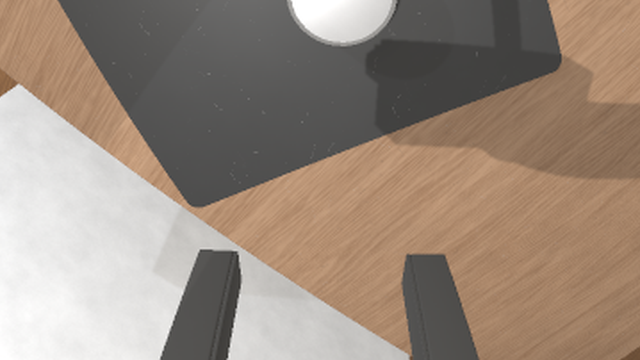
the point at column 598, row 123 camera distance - 0.423 meters.
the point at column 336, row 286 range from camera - 0.543 meters.
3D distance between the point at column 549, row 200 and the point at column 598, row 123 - 0.099 meters.
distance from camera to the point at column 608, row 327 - 0.583 meters.
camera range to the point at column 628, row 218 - 0.482 meters.
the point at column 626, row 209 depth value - 0.476 meters.
